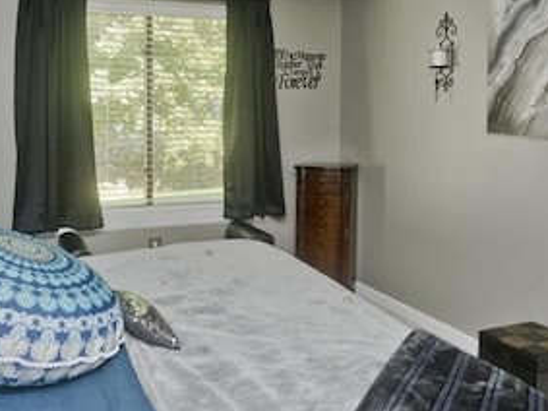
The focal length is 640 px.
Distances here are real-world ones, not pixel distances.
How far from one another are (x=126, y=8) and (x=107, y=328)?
9.77 ft

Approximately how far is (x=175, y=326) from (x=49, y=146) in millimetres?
2308

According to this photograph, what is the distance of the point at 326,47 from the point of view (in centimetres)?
481

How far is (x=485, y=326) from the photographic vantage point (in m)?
3.72

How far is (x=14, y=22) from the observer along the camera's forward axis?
3849 millimetres

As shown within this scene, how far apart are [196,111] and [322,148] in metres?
1.03

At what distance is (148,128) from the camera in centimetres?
439

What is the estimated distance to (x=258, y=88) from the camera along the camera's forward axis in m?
4.51

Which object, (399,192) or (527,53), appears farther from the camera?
(399,192)

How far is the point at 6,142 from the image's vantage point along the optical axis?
156 inches

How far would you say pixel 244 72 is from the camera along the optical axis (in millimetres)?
4462

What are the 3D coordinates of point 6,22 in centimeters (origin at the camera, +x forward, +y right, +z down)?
(383, -166, -113)

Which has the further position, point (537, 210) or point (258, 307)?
point (537, 210)

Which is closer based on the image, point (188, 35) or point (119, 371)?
point (119, 371)

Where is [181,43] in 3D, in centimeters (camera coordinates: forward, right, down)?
(438, -65, -113)

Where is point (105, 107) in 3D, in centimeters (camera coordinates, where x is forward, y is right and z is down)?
(422, -113, -66)

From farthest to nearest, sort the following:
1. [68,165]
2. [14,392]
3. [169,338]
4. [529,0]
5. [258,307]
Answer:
[68,165] → [529,0] → [258,307] → [169,338] → [14,392]

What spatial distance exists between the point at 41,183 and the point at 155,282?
1.83 metres

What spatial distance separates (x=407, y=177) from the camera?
167 inches

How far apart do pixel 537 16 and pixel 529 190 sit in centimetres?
88

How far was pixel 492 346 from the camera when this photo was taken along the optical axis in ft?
9.94

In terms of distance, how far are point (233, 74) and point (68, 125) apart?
3.87 feet

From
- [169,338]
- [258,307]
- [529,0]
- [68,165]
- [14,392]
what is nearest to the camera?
[14,392]
